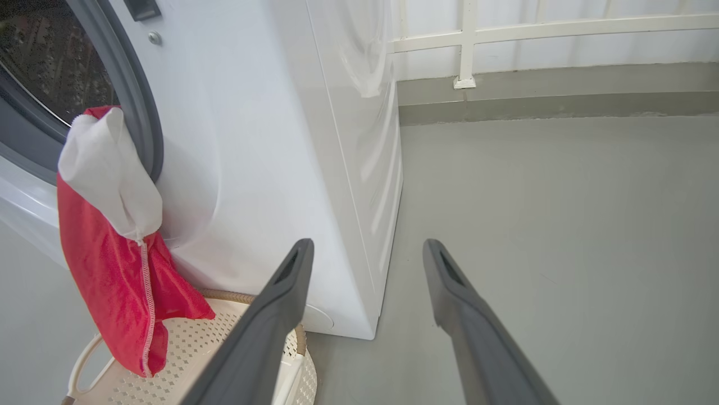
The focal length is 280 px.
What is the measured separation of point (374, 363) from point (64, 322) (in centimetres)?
71.8

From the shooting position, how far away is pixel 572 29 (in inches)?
31.12

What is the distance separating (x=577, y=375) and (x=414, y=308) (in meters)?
0.237

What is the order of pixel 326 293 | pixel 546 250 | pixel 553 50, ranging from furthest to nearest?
pixel 553 50 > pixel 546 250 > pixel 326 293

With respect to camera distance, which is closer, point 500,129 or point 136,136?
point 136,136

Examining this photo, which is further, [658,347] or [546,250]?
[546,250]

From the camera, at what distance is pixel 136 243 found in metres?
0.304

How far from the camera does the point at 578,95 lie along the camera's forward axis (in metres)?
0.768

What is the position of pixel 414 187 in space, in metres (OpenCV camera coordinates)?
(0.147, -0.038, 0.698)

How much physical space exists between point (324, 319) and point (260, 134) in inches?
11.84

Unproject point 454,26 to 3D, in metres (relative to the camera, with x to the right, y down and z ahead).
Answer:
(0.314, -0.569, 0.864)

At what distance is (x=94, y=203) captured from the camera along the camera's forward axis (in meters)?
0.243

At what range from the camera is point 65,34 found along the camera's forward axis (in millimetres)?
421

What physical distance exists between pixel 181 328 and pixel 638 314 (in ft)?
2.364

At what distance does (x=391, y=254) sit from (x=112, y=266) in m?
0.436

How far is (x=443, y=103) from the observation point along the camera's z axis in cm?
86.9

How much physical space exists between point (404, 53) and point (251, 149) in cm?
93.4

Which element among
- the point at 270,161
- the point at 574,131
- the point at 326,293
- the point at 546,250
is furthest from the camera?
the point at 574,131

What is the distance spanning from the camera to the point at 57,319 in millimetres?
597

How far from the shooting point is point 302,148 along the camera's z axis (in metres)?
0.199

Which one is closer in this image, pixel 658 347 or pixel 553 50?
pixel 658 347

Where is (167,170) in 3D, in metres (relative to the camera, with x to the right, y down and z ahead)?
(-0.197, -0.033, 0.280)

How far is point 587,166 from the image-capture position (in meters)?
0.640
